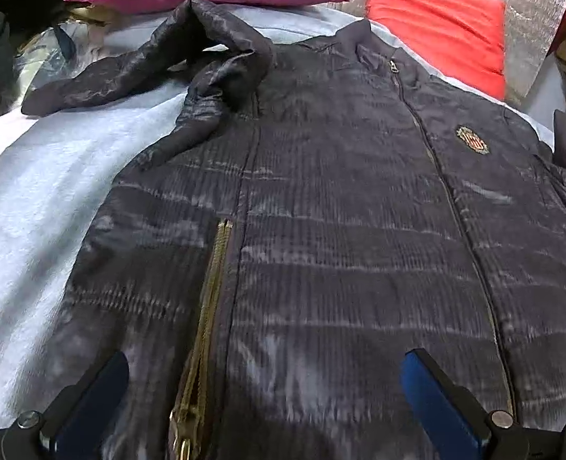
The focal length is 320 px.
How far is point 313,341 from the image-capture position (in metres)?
0.14

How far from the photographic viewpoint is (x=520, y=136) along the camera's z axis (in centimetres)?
37.3

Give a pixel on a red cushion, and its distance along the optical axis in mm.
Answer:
(437, 25), 631 mm

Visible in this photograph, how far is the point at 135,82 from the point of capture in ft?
0.97

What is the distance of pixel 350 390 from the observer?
12.3 cm

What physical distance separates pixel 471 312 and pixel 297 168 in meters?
0.15

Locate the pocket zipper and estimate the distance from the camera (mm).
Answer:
(206,312), 147 mm

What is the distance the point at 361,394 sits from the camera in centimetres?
12.2

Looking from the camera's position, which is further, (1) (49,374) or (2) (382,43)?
(2) (382,43)

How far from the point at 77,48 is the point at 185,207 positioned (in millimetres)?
443

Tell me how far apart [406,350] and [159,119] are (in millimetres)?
271

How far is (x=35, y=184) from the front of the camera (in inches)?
8.19

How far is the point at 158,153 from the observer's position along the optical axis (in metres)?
0.21

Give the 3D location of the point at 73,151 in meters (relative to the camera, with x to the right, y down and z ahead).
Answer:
(-0.183, -0.074, 0.236)

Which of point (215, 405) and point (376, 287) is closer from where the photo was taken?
point (215, 405)

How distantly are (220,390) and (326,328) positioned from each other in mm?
56

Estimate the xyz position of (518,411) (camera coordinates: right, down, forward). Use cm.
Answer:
(13.2, 9.3, 11.9)

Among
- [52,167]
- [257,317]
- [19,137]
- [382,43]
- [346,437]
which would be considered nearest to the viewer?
[346,437]

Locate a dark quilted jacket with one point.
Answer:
(342, 265)

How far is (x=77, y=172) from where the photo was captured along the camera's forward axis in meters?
0.21
